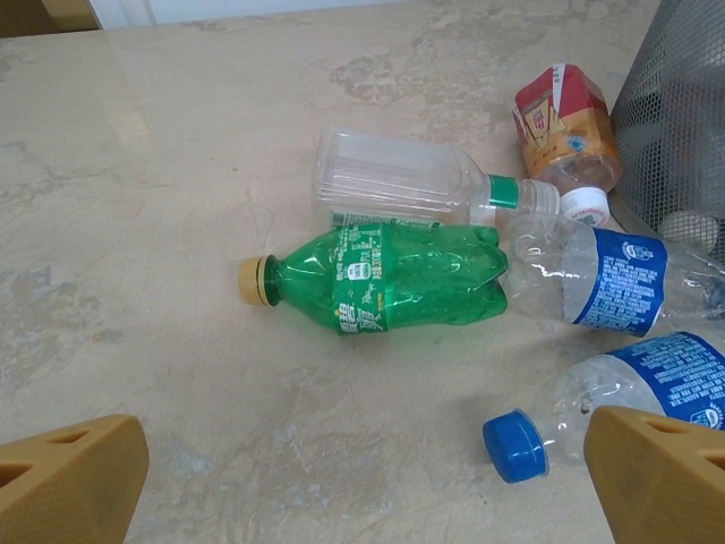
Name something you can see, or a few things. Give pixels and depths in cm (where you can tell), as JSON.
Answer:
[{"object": "bin", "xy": [679, 103], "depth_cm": 25.6}, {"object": "clear square bottle", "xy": [397, 181]}, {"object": "green bottle", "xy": [397, 272], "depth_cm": 25.5}]

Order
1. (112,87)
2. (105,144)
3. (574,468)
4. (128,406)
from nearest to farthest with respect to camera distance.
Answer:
(574,468) → (128,406) → (105,144) → (112,87)

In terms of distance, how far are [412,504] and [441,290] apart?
11.2cm

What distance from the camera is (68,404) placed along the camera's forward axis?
255 millimetres

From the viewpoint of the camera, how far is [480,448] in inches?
9.37

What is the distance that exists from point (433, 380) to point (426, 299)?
0.165 feet

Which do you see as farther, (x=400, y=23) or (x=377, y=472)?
(x=400, y=23)

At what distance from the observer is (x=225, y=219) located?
334mm

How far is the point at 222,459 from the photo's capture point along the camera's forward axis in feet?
0.776

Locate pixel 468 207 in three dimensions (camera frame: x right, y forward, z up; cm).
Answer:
(7.0, 28.0, 3.9)

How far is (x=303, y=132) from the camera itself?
1.282 feet

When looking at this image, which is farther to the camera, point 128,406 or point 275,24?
point 275,24

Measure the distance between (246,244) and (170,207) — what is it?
0.074 metres

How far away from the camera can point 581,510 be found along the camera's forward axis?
0.722 ft

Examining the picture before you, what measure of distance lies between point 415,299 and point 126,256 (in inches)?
8.31

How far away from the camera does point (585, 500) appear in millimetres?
223

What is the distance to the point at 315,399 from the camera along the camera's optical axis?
0.835 ft

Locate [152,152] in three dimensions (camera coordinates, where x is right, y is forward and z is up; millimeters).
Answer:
(-177, 379, 101)
